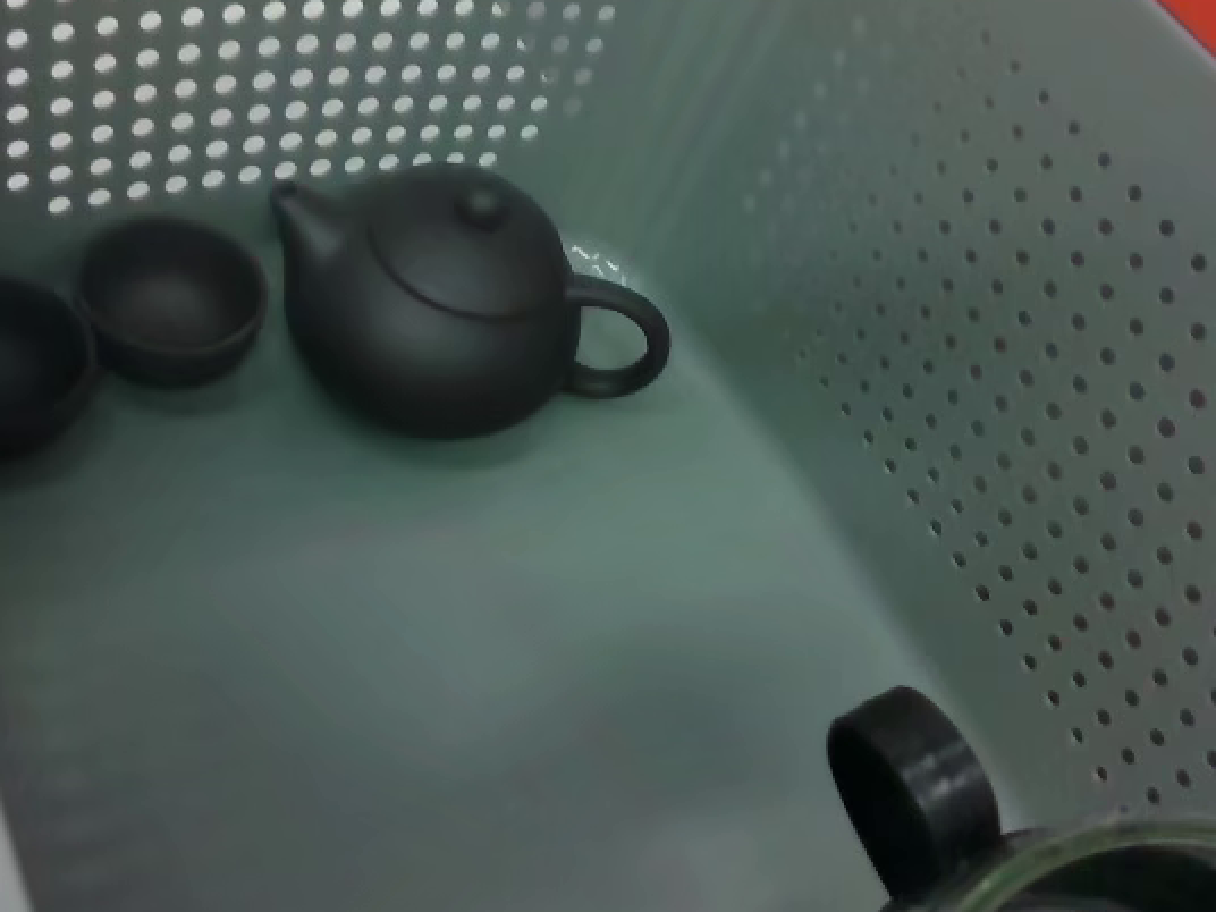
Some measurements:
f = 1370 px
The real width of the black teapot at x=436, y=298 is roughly 8.6 centimeters.
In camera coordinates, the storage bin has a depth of 31.1 centimeters.
